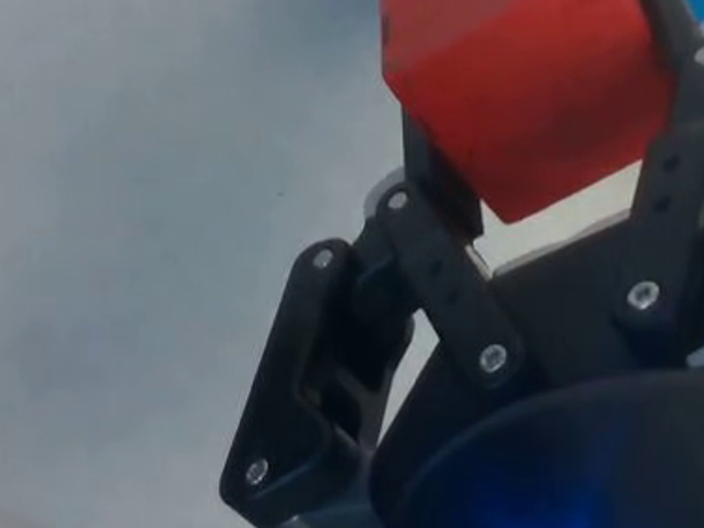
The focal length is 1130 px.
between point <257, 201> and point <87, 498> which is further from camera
point <87, 498>
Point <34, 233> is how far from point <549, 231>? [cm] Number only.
17.6
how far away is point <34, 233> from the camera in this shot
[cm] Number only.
40.0
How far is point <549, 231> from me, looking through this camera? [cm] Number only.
37.9
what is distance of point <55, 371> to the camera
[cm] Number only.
44.6
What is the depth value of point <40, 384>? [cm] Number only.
45.1
